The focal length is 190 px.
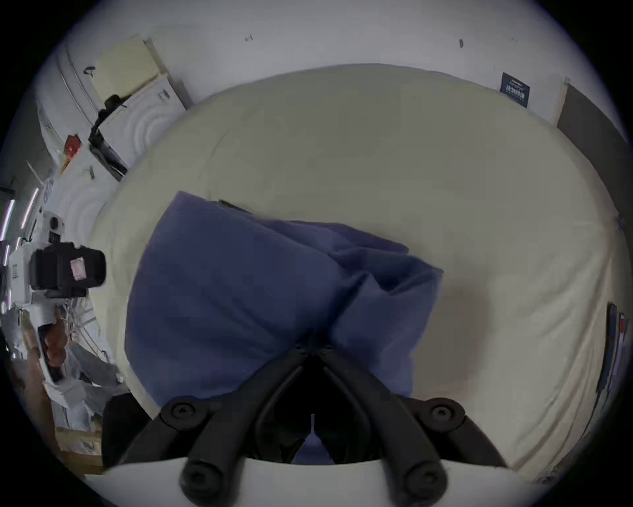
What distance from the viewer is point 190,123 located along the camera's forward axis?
0.45 metres

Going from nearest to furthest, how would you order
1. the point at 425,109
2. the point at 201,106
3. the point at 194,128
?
the point at 425,109
the point at 194,128
the point at 201,106

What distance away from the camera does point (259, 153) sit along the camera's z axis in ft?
0.67

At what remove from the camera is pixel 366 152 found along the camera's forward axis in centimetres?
16.7

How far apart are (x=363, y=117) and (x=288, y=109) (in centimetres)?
14.4

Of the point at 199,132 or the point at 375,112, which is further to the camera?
the point at 199,132

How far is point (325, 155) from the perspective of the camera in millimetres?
175

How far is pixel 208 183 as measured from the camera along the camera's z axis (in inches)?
8.11

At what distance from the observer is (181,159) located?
282 millimetres

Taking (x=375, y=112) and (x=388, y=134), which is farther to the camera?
(x=375, y=112)

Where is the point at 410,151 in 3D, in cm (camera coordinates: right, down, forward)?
(9.7, -10.5, 15.8)

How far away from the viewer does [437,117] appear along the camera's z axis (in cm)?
18.3

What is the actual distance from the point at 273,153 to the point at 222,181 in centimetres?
7.0

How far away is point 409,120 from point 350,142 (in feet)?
0.33

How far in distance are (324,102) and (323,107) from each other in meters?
0.03

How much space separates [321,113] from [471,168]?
21.5 centimetres

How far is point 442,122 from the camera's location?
0.17 metres

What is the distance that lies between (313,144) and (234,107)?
0.40 meters

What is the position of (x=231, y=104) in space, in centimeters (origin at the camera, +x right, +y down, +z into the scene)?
(-25.3, -44.5, 40.2)

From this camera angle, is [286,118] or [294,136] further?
[286,118]

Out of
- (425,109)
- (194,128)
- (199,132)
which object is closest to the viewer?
(425,109)

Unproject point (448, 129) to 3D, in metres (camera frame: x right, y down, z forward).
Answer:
(0.171, -0.161, 0.167)

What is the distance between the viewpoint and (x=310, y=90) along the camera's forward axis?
0.998ft
